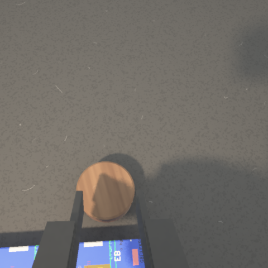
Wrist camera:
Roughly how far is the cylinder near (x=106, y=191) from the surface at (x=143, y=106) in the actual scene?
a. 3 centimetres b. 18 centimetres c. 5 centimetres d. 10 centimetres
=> d
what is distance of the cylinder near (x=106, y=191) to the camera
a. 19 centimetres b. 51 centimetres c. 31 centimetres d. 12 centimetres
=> a
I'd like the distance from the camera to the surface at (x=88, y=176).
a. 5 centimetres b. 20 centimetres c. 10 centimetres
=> b
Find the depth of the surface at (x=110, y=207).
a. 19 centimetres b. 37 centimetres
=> a
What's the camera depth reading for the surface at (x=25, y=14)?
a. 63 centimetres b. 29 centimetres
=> b
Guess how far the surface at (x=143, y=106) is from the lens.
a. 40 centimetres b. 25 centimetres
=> b
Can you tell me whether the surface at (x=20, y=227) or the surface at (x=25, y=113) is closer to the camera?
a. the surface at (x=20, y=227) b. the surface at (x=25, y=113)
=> a
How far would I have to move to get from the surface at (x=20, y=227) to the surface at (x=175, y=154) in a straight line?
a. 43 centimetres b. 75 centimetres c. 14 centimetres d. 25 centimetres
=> c
